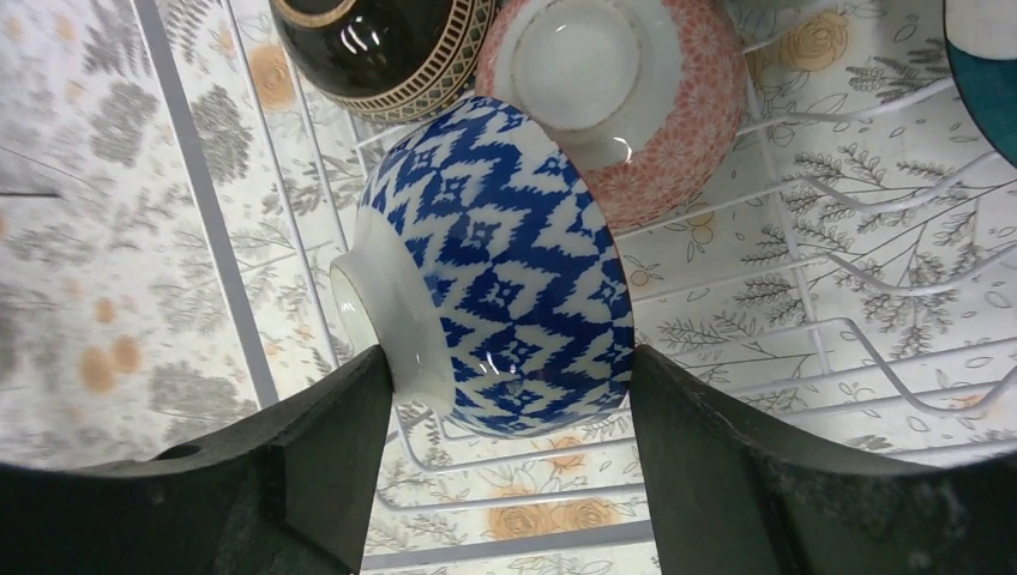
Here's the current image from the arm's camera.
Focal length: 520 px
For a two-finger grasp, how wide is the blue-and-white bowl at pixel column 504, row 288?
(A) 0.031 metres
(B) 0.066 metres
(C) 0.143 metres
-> B
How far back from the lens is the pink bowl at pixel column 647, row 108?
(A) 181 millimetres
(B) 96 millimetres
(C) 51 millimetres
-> A
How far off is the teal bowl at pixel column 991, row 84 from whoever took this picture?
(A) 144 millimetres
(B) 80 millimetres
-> A
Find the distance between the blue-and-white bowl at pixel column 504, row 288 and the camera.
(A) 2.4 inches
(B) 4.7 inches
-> B
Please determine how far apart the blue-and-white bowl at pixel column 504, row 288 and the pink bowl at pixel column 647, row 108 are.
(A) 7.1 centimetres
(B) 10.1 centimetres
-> B
